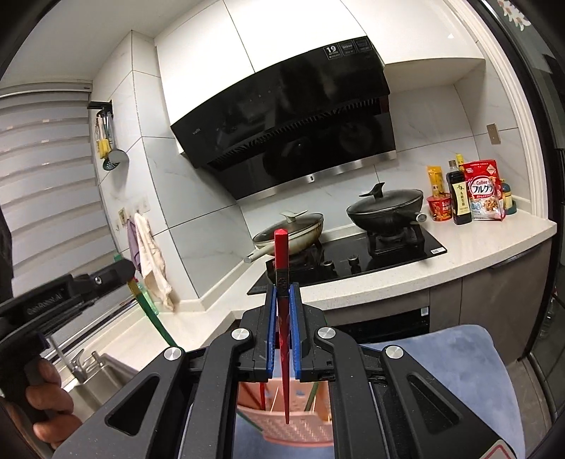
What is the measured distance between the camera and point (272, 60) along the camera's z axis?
618mm

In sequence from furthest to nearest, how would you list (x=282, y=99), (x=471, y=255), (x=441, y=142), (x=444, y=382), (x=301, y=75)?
(x=441, y=142)
(x=282, y=99)
(x=301, y=75)
(x=471, y=255)
(x=444, y=382)

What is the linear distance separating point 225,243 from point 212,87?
743 mm

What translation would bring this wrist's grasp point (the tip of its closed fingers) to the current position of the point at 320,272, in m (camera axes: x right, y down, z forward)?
(0.137, 0.094, 0.676)

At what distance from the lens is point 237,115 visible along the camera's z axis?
2.456 ft

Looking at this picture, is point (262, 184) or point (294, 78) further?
point (262, 184)

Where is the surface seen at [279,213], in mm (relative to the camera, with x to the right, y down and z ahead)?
(-27, -136, 1226)

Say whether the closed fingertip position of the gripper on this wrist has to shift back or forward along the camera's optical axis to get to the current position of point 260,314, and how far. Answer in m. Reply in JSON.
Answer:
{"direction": "back", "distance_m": 0.038}

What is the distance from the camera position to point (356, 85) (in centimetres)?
61.0

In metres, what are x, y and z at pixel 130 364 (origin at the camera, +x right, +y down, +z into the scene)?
(-0.527, 0.437, 0.514)

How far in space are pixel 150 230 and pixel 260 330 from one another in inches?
34.73

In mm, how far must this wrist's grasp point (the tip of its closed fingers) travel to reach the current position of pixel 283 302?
14

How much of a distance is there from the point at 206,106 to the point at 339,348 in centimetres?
93.6

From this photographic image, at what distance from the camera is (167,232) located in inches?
29.66

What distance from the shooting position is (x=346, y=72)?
584 mm

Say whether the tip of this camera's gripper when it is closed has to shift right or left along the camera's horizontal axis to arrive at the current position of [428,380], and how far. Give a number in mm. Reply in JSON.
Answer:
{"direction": "right", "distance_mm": 44}

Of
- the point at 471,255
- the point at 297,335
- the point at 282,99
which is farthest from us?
the point at 282,99

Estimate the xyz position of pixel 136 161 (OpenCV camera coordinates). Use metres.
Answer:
(-0.603, -0.311, 0.709)

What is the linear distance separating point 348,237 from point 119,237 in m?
1.172

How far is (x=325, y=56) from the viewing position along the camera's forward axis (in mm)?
557

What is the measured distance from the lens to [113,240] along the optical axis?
0.891 metres

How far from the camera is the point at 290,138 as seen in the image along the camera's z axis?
90.5 cm

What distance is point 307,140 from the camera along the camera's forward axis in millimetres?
909

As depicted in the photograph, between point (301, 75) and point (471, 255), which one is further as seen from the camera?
point (301, 75)

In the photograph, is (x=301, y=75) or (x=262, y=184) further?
(x=262, y=184)

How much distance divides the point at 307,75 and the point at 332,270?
0.718 metres

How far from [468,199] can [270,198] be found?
100.8 cm
